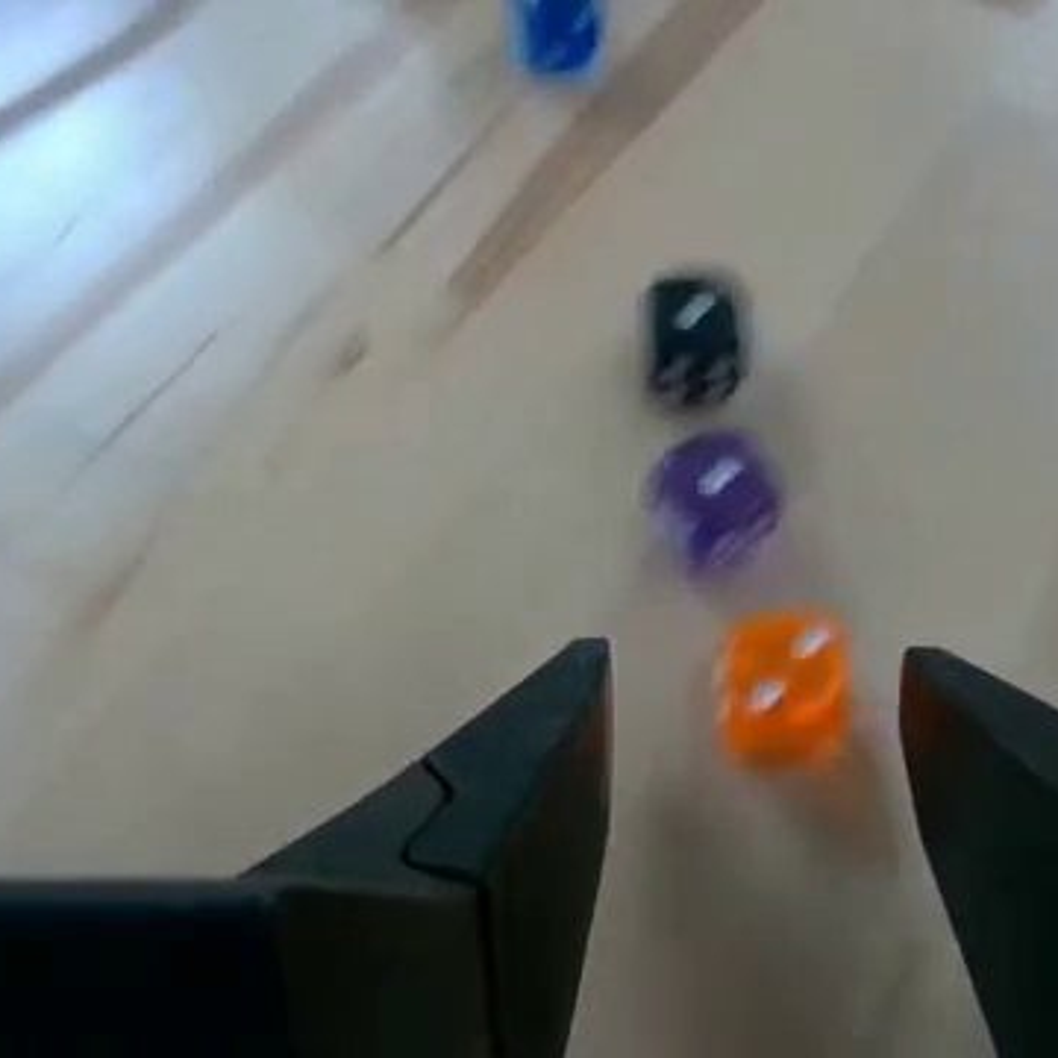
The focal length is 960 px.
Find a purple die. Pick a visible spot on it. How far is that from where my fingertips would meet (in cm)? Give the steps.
Where the fingertips would meet: at (759, 703), depth ≈ 11.0 cm
Purple die: at (712, 486), depth ≈ 12.0 cm
Forward = object depth - fingertip depth = 12.0 - 11.0 = 1.0 cm
Right of the fingertips ≈ -0.5 cm
Down from the fingertips ≈ -2.5 cm
Straight-line distance = √(forward² + right² + down²) = √(1.0² + (-0.5)² + (-2.5)²) = 2.7 cm
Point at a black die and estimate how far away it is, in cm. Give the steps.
Location: (695, 307)
Edge pixels: (692, 273), (698, 406)
Apparent size = √((698 - 692)² + (406 - 273)²) = 133 px
Actual size ≈ 1.8 cm
Depth = focal length · actual size / apparent size = 960 · 1.8 / 133 = 13.0 cm
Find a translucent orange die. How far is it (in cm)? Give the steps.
Location: (786, 674)
Edge pixels: (781, 612), (781, 762)
Apparent size = 762 - 612 = 150 px
Actual size ≈ 1.8 cm
Depth = focal length · actual size / apparent size = 960 · 1.8 / 150 = 11.5 cm
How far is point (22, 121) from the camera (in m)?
0.155
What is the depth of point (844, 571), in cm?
12.7
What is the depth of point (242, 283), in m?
0.143
